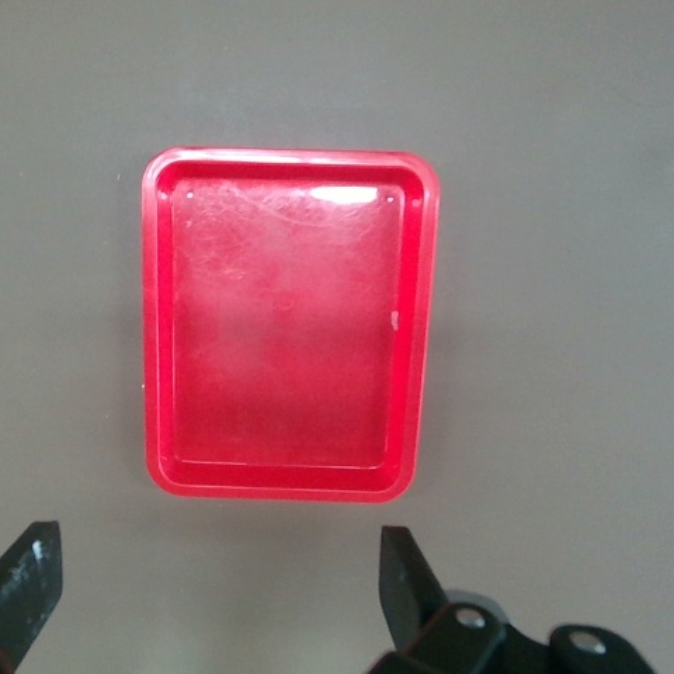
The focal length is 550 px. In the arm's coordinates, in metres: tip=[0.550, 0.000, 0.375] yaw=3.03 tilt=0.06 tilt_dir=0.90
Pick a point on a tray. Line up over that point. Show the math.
Tray: pixel (287, 323)
Spot straight below the gripper: (260, 334)
Offset right in the picture ≈ 0.026 m
Offset up in the picture ≈ 0.010 m
Picture right, in the arm's axes = (cos(yaw), sin(yaw)) = (cos(3.03), sin(3.03)) = (-0.994, 0.111)
Picture up, in the arm's axes = (-sin(yaw), cos(yaw)) = (-0.111, -0.994)
Move = offset right × picture right + offset up × picture up = 0.026 × (-0.994, 0.111) + 0.010 × (-0.111, -0.994) = (-0.027, -0.007) m
New position = tip + move = (0.550, 0.000) + (-0.027, -0.007) = (0.523, -0.007) m
Length of the move = √((-0.027)² + (-0.007)²) = 0.028 m
Lined up before the move (within 0.02 m)? 0.028 ≥ 0.02, so no
